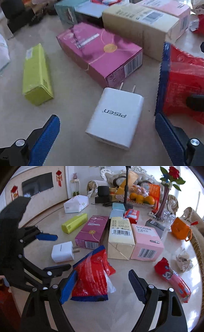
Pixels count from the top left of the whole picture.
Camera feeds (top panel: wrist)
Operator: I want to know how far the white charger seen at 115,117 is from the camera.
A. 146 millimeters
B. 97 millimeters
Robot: B.
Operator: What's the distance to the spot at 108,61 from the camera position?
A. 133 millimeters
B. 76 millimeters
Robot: A.
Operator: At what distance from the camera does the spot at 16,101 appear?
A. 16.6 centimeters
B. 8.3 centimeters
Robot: A.
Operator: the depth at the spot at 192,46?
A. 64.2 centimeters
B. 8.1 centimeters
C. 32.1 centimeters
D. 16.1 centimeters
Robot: D.
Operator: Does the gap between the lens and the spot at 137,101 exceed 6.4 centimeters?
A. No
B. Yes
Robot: B.
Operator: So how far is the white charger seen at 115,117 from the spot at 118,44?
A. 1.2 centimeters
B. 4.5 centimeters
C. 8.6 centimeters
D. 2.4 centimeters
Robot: C.
